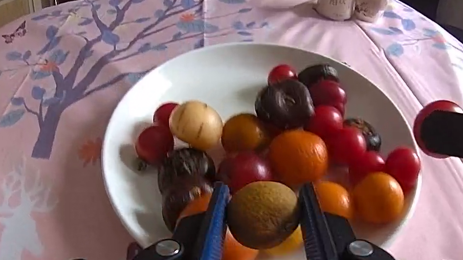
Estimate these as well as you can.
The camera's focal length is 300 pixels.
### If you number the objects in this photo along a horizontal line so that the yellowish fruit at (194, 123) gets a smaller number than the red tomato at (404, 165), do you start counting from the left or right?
left

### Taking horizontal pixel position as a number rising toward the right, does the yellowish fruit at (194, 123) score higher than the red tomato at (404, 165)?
no

